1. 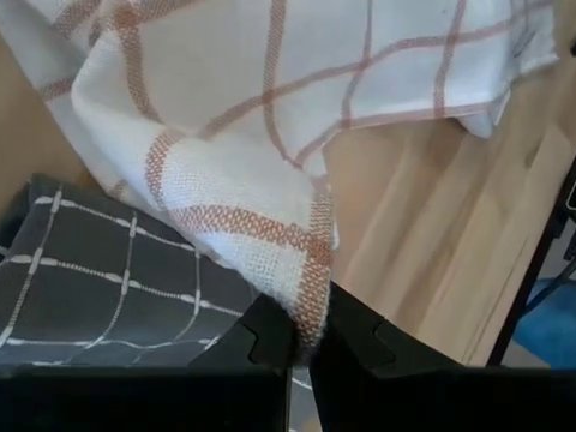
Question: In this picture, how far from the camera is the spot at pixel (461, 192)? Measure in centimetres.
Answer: 31.4

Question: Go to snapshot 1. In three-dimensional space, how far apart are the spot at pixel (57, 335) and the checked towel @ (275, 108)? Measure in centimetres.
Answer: 15.8

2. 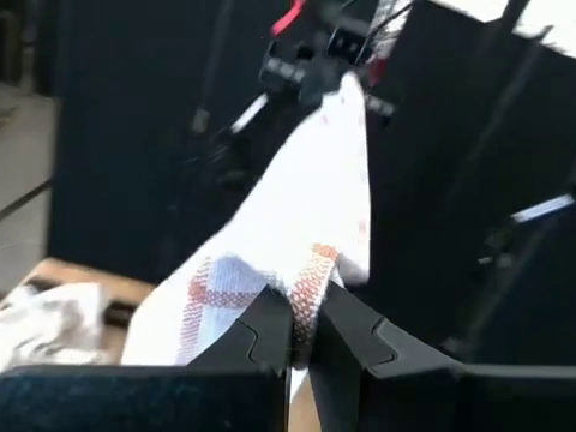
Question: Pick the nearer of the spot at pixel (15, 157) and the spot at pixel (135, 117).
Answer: spot at pixel (135, 117)

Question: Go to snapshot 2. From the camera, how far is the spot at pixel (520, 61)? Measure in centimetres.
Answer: 130.6

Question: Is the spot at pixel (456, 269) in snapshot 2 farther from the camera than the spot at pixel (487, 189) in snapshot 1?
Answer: yes

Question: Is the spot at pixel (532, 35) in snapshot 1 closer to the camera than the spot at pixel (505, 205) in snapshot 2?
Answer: yes

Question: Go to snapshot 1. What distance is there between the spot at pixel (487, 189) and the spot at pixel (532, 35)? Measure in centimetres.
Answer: 12.7

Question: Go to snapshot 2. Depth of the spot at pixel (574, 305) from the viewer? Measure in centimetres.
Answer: 146.3

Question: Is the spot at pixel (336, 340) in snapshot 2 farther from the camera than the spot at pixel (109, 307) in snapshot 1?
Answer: no

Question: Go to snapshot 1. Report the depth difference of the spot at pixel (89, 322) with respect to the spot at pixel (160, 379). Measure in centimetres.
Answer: 12.3

